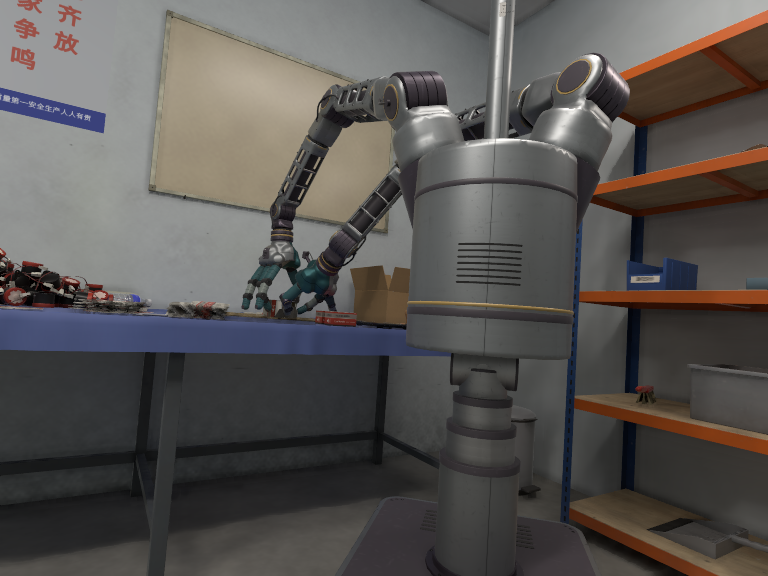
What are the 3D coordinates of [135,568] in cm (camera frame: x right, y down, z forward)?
(-73.4, 82.9, 134.8)

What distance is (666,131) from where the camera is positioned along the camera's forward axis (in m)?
2.037

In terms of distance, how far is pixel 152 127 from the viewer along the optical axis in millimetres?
1958

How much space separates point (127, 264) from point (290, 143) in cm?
94.2

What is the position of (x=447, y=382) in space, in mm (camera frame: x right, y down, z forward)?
(389, 579, 2798)

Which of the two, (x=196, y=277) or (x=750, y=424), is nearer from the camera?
(x=750, y=424)

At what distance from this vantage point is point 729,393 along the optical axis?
56.55 inches

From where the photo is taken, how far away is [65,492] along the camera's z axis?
1.782 m

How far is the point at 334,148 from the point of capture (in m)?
2.400

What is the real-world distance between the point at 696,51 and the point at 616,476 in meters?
1.748

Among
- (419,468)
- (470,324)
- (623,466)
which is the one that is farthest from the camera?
(419,468)

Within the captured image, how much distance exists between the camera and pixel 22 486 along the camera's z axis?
171.3cm

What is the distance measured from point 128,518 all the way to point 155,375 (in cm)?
55.3

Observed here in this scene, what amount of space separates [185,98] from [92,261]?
2.656 ft

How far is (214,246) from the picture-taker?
2.087 metres

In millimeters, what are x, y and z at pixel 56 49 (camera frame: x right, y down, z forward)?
(-1280, -932, 1783)

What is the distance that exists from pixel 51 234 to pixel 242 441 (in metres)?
1.157

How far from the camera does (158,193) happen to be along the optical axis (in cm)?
196.7

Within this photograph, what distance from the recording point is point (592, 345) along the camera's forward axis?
224.8cm

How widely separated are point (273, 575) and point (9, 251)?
1497 millimetres

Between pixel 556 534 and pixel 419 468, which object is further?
pixel 419 468

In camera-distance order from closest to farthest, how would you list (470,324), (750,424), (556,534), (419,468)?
(470,324)
(556,534)
(750,424)
(419,468)

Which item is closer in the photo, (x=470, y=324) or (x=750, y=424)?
(x=470, y=324)
